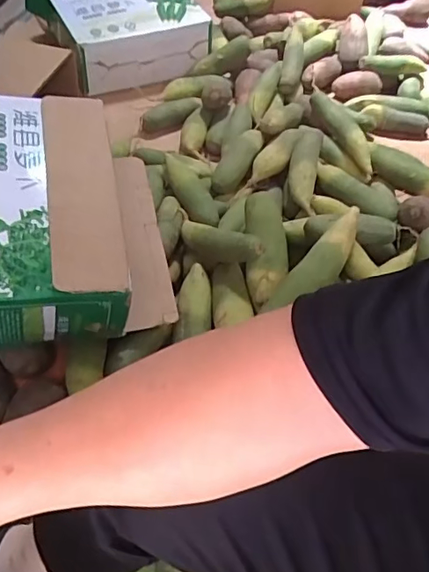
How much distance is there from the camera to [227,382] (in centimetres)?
24.1

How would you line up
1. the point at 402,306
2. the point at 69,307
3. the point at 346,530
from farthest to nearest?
1. the point at 69,307
2. the point at 346,530
3. the point at 402,306

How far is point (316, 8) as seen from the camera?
1721 mm

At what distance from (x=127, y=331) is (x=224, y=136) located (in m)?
0.60

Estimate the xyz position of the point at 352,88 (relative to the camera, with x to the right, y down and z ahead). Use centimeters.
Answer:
(37.2, -53.1, 136.8)

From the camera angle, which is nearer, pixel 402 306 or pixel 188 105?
pixel 402 306

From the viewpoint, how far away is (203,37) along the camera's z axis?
1.34m

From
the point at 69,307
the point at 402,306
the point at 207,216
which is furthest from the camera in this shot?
the point at 207,216

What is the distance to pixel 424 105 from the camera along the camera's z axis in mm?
1354

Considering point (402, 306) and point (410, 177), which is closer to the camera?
point (402, 306)

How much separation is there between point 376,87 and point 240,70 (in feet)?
1.23

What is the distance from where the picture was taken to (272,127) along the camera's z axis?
1092mm

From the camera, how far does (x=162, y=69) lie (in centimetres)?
135.4

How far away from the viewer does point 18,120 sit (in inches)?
29.47

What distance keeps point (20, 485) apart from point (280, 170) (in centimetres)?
90.4

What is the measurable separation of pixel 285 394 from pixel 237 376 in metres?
0.02

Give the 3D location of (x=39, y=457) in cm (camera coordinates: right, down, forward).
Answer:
(-8.2, 8.0, 24.2)

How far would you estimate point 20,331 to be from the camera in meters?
0.68

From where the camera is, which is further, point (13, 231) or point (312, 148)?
point (312, 148)

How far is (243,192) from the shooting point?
3.404 ft

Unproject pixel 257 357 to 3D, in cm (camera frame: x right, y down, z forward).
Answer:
(2.0, 3.4, 24.3)

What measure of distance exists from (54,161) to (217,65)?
0.75 m

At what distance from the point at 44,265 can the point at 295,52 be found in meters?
1.00
